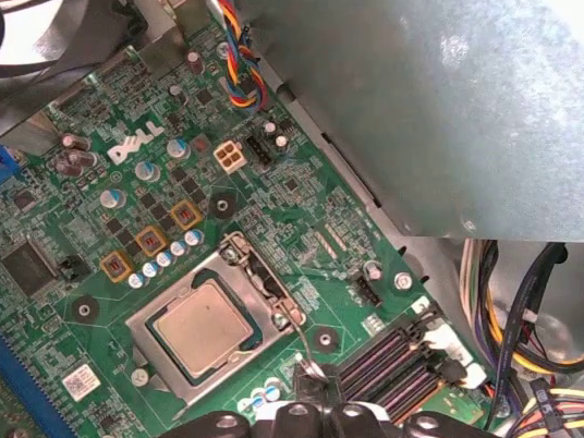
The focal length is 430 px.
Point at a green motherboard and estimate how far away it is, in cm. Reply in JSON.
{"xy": [45, 255], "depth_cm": 18.8}
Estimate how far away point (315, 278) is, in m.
0.195
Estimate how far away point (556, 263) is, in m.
0.210
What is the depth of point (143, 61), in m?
0.179
